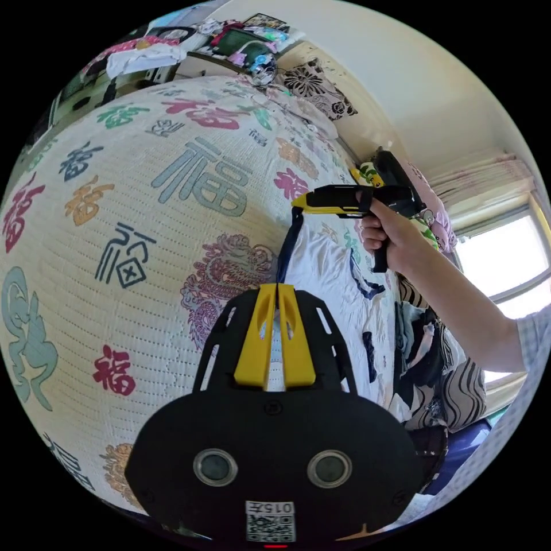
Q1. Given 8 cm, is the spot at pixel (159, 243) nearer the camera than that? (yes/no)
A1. No

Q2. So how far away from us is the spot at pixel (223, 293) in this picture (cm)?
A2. 17.9 cm

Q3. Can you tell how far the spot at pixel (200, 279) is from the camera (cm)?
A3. 16.5 cm

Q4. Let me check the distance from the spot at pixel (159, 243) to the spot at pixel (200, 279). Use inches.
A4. 2.4 in

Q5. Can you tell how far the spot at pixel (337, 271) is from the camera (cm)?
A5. 34.8 cm

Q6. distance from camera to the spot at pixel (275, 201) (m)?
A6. 0.279 m

